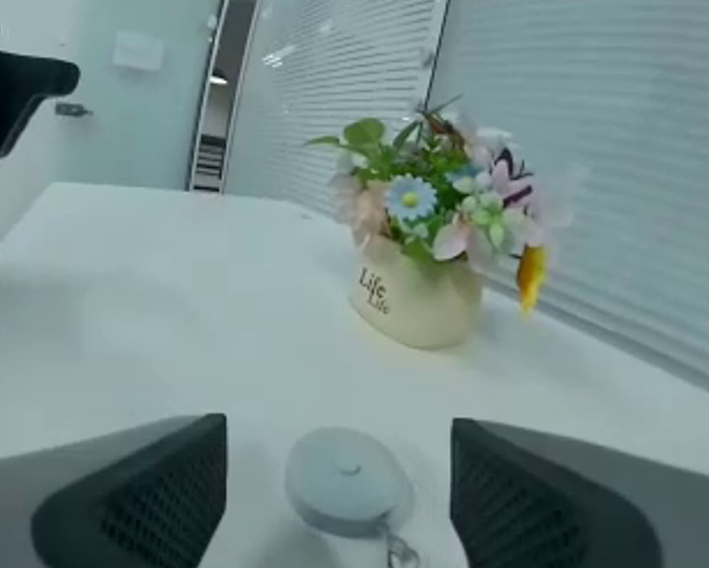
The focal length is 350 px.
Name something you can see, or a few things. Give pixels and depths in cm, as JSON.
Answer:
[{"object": "tape measure", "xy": [349, 483], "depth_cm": 13.6}]

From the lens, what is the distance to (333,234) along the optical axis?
0.646 metres

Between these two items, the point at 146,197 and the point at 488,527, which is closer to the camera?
the point at 488,527

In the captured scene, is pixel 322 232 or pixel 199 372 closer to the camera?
pixel 199 372

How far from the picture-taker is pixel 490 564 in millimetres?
68

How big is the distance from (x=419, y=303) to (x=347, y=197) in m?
0.117

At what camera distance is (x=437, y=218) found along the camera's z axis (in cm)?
22.0

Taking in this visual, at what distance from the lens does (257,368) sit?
206 mm

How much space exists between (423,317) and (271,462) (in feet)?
0.535

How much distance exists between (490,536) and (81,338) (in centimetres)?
22.8

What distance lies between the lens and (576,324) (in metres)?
0.424

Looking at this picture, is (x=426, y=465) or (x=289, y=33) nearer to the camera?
(x=426, y=465)

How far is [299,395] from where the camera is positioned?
0.627ft

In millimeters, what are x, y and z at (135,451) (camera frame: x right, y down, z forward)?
(-47, 38, 65)

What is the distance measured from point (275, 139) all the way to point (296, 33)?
0.379 metres

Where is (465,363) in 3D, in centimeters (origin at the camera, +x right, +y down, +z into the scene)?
(8.8, 6.4, 26.9)

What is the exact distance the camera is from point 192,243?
40.6 centimetres

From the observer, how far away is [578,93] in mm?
398
